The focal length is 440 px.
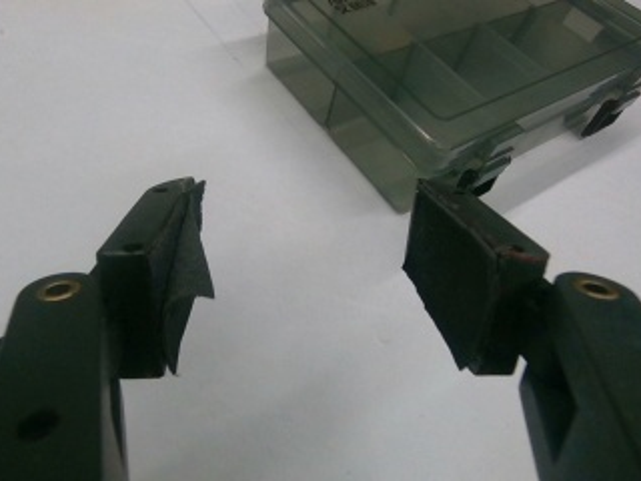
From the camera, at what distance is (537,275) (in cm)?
8.1

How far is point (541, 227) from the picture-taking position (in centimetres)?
22.7

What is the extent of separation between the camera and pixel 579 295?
0.246 feet

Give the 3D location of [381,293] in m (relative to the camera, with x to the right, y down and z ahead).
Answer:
(0.025, 0.022, 0.186)

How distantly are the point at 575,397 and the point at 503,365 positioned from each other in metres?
0.024

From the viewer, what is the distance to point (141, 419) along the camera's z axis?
0.457 ft

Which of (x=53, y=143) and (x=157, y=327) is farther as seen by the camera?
(x=53, y=143)

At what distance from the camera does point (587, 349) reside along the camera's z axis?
0.064 m

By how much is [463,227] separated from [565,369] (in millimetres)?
33

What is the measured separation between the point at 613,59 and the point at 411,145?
0.133 meters

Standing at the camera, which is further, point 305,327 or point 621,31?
point 621,31

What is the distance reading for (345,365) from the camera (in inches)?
6.53

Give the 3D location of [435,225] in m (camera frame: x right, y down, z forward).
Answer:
(0.026, -0.003, 0.102)

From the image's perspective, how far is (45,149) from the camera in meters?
0.190

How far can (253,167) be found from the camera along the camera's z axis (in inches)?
8.28

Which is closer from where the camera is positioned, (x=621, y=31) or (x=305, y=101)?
(x=305, y=101)

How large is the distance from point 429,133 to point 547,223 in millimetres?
96

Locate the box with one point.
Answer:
(469,69)
